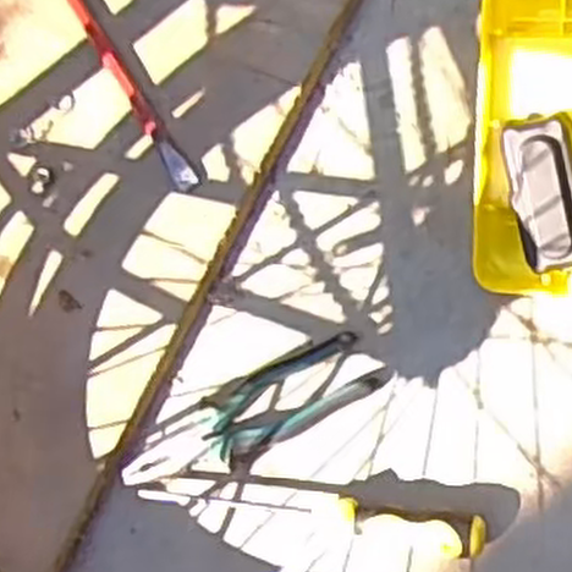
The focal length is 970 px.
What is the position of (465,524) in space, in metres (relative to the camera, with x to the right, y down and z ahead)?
(0.119, 0.158, 0.644)

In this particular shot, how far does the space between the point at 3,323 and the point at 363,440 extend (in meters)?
0.308

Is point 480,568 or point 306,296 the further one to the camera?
point 306,296

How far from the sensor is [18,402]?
76.8 centimetres

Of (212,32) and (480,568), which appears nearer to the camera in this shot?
(480,568)

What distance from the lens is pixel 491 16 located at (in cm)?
63.7

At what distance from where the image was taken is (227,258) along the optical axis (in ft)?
2.498

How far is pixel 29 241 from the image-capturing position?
2.661 feet

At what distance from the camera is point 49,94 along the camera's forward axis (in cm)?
83.8

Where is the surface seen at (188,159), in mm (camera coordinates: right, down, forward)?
(-76, -100, 770)

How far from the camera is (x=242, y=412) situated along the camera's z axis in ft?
2.378

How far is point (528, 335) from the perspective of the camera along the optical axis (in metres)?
0.685

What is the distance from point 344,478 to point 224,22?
38.1 centimetres

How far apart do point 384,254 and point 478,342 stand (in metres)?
0.099

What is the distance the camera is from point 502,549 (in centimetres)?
65.6

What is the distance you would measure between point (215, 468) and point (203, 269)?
151 mm

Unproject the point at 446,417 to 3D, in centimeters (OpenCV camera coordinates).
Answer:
(11.5, 9.4, 69.1)

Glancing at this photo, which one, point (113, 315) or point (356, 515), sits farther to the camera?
point (113, 315)

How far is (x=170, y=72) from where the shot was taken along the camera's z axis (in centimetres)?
79.6

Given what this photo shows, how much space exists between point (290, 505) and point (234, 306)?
15.7 centimetres

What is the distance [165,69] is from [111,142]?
0.244 feet
